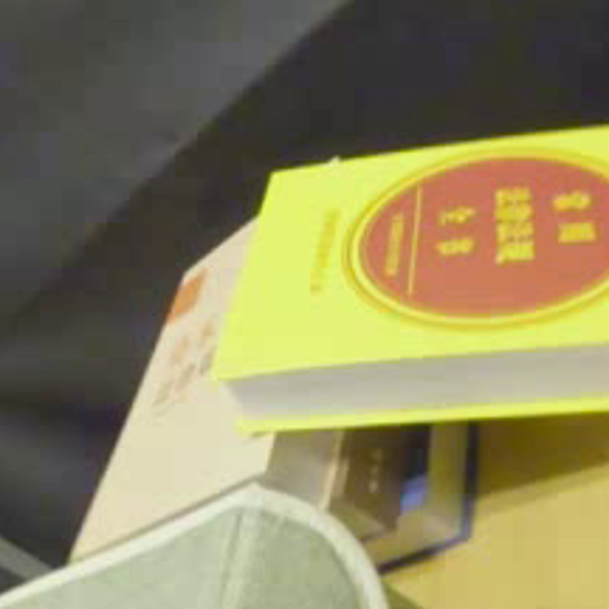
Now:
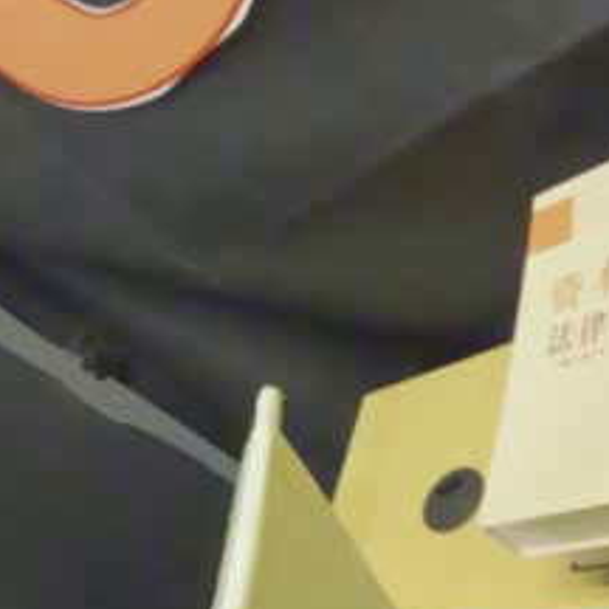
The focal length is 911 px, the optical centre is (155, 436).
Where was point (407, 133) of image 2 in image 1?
[84, 228]
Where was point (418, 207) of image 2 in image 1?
[115, 295]
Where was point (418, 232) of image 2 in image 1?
[117, 319]
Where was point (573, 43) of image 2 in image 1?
[208, 129]
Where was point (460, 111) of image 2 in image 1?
[123, 203]
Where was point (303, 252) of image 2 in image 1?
[22, 343]
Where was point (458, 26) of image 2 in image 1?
[107, 127]
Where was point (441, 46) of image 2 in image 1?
[96, 146]
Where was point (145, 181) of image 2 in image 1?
out of view
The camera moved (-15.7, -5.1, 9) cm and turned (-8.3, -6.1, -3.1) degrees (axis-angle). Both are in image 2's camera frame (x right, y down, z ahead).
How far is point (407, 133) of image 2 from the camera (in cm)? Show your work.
In image 1: (84, 228)
Lens distortion: too large to triangulate
Depth ~ 63.1 cm
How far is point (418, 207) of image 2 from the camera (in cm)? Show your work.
In image 1: (115, 295)
Lens distortion: too large to triangulate
Depth ~ 68.5 cm
